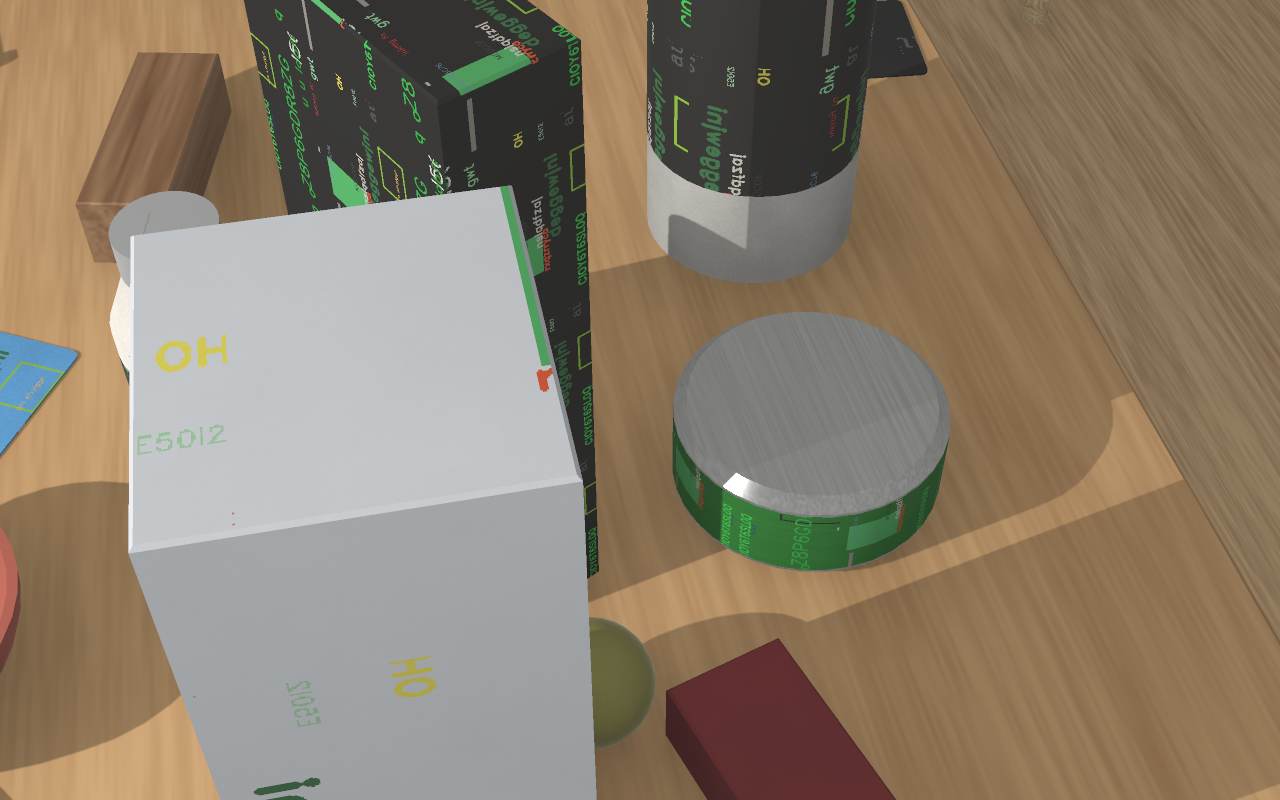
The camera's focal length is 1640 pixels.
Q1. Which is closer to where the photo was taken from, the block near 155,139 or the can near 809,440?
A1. can

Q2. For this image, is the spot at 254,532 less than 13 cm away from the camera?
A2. no

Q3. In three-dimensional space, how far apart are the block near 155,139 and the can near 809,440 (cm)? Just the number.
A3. 27.5

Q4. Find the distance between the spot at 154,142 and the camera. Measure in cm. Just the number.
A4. 60.0

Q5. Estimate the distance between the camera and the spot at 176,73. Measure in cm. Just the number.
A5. 62.9

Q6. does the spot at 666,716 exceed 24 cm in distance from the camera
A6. yes

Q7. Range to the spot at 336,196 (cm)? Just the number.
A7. 41.8

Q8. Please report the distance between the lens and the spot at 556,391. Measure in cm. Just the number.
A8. 26.7

